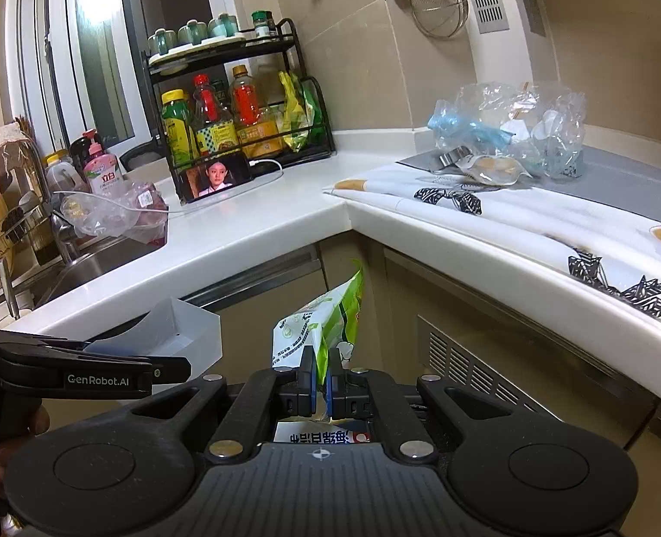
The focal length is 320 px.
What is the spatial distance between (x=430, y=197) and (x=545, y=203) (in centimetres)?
12.1

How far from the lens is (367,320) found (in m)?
0.500

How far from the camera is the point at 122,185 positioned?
2.192 feet

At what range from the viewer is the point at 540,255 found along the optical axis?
193mm

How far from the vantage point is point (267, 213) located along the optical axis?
433mm

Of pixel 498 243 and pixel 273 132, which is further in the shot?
pixel 273 132

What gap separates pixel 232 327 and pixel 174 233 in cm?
19.1

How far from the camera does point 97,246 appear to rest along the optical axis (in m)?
0.647

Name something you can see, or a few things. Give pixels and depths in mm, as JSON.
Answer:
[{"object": "patterned cloth", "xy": [519, 223], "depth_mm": 233}]

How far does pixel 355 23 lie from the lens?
528 mm

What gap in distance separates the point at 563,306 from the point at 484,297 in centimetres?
9.6

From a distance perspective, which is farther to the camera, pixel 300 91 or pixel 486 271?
pixel 300 91

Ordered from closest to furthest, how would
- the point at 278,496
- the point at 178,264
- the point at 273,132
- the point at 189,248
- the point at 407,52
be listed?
the point at 278,496, the point at 178,264, the point at 189,248, the point at 407,52, the point at 273,132

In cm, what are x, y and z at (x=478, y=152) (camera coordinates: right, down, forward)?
(17.9, -14.2, 34.8)

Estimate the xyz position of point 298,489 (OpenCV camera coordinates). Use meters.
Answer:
(-0.005, 0.037, 0.045)

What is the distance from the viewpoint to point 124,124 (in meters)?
0.767

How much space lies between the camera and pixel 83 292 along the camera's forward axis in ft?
1.130

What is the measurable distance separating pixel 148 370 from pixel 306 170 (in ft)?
1.936
